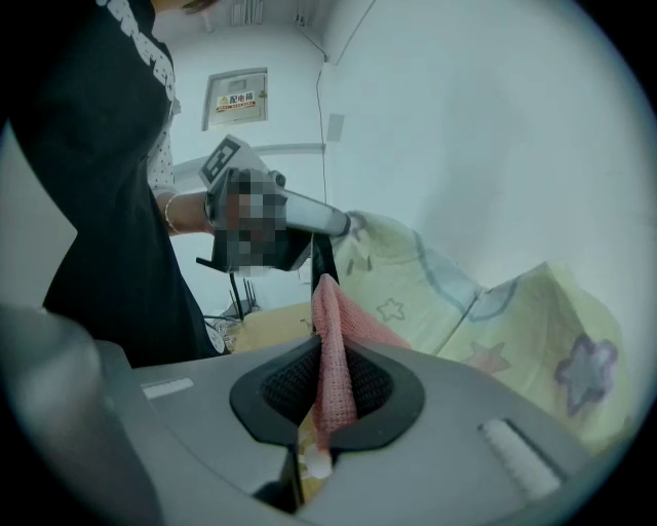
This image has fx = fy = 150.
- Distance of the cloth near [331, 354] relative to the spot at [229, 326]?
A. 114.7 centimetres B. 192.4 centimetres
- A
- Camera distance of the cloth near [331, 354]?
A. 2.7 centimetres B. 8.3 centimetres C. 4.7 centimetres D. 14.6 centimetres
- B
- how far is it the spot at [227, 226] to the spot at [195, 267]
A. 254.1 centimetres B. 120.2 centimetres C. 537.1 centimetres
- B
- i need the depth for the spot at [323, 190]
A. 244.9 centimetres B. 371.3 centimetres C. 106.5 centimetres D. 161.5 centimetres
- C
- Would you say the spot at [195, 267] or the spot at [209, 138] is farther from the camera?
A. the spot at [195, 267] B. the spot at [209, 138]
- A
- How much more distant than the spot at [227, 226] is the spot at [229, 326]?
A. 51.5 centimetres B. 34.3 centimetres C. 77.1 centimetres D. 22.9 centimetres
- C
